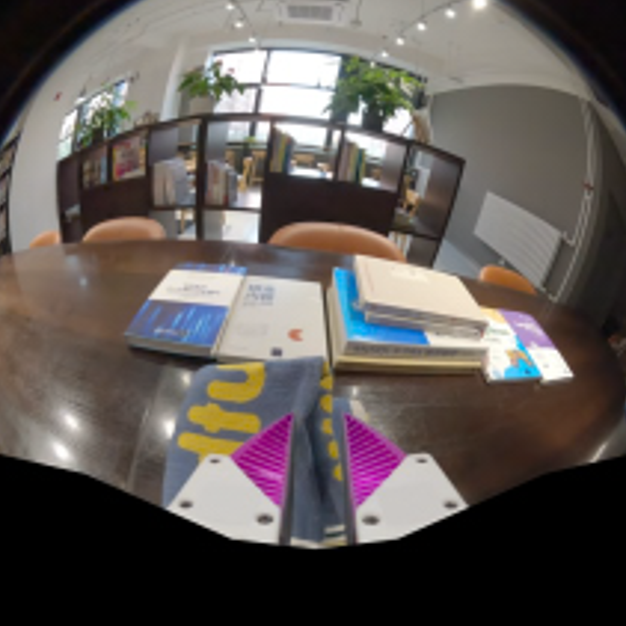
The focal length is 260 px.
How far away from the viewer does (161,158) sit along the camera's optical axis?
48.77 inches

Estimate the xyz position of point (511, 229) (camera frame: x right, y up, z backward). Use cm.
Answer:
(233.8, 98.2, -225.1)

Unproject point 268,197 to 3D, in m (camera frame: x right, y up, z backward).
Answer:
(-0.238, 0.618, -1.279)

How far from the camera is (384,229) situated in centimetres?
139.7

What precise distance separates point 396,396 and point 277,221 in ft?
4.07

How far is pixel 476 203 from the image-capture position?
2.99 metres

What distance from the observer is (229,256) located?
1.926ft

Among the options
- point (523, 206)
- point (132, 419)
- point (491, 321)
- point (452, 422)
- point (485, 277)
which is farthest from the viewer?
point (523, 206)

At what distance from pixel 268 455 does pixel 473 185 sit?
4.25 meters

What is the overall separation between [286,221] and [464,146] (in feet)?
12.39

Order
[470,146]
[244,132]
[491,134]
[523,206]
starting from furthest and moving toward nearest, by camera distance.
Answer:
1. [244,132]
2. [470,146]
3. [491,134]
4. [523,206]

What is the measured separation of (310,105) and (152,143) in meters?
4.56

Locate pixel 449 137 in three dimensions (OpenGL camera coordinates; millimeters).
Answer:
(2432, 3136, -3330)

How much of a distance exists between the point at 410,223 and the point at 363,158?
56.4 centimetres

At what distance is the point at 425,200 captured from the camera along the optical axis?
5.372 feet

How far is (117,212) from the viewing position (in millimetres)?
1267

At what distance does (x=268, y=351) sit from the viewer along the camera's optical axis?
343mm

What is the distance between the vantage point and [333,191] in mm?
1271

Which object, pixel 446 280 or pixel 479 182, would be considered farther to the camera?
pixel 479 182

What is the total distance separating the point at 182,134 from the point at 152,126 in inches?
176.49

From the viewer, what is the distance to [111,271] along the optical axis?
0.47m

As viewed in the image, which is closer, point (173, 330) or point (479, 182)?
point (173, 330)

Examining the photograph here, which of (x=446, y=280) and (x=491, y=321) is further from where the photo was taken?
(x=491, y=321)
